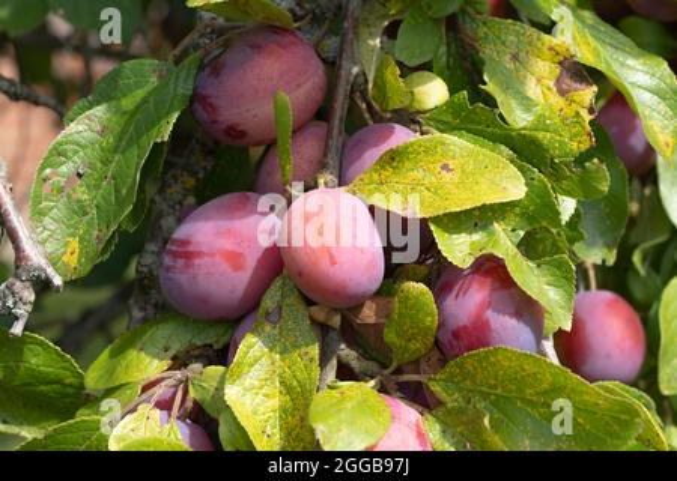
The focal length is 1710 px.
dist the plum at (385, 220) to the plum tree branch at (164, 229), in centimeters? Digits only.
12.5
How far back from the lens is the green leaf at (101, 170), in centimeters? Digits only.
59.7
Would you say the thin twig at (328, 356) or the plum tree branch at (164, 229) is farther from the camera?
plum tree branch
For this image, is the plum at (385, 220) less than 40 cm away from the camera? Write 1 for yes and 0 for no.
0
